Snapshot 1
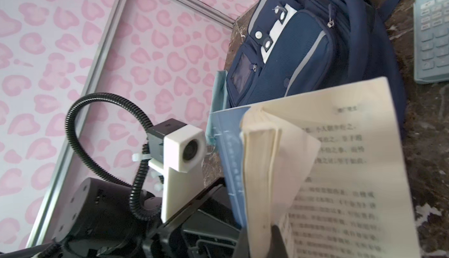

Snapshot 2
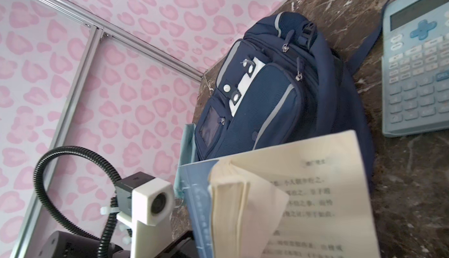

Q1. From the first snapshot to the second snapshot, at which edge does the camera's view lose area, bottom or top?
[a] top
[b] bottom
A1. b

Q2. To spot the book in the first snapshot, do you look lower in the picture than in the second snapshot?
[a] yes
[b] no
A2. b

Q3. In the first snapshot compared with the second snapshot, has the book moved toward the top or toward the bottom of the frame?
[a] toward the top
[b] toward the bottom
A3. a

